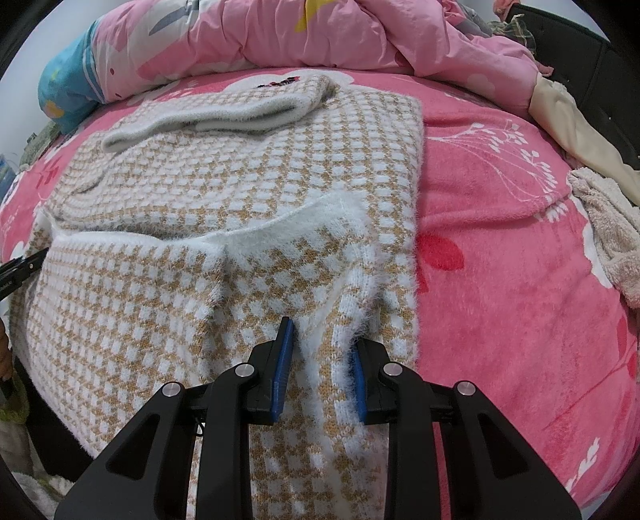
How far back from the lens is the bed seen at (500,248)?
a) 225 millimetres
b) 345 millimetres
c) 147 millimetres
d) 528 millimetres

c)

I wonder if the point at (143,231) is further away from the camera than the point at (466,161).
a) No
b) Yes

a)

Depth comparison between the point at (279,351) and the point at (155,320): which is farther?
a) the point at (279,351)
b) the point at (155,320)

b)

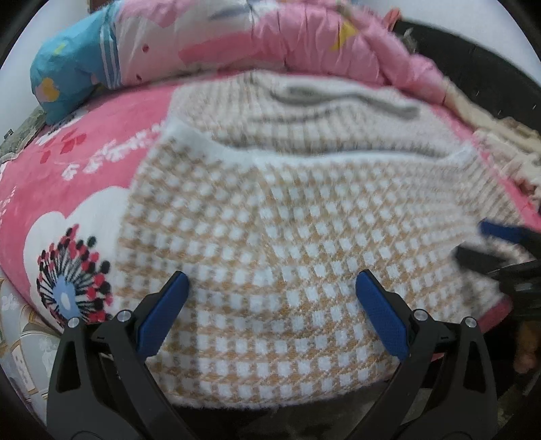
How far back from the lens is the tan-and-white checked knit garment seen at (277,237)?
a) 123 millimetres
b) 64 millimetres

a)

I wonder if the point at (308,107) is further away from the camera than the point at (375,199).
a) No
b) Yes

b)

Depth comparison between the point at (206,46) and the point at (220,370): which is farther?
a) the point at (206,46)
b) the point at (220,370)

a)

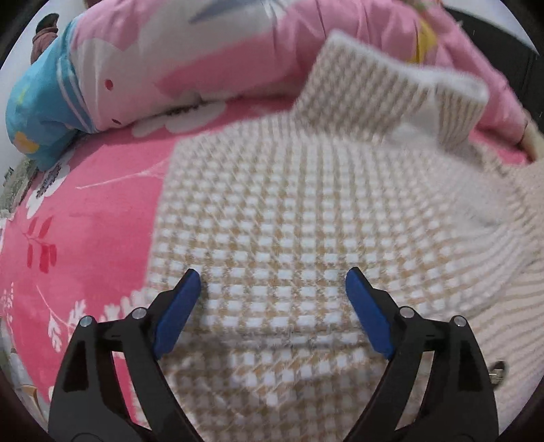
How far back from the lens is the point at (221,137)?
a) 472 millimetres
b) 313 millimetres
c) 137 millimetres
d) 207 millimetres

d)

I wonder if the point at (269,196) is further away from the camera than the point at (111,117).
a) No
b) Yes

a)

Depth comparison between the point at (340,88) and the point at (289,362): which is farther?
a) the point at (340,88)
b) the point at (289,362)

a)

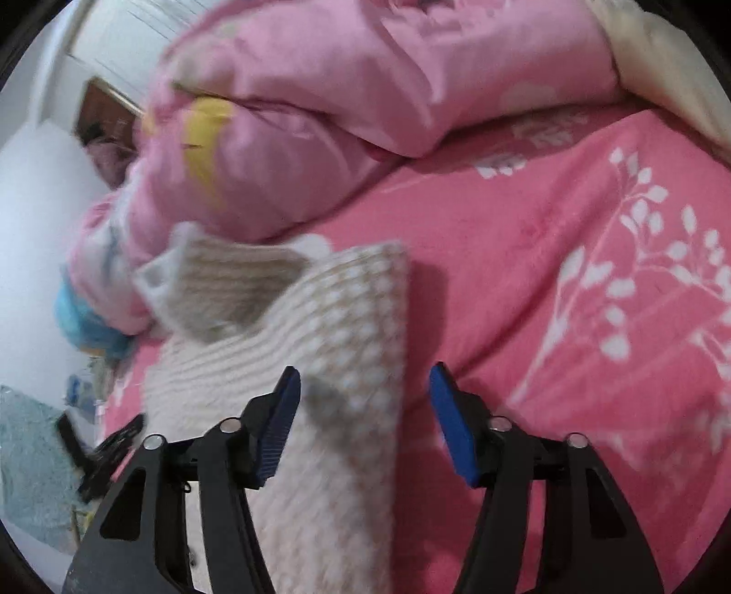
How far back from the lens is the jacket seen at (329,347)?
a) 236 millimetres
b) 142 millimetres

b)

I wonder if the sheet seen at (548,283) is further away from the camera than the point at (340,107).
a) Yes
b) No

b)

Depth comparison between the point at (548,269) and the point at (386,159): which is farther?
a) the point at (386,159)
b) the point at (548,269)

a)

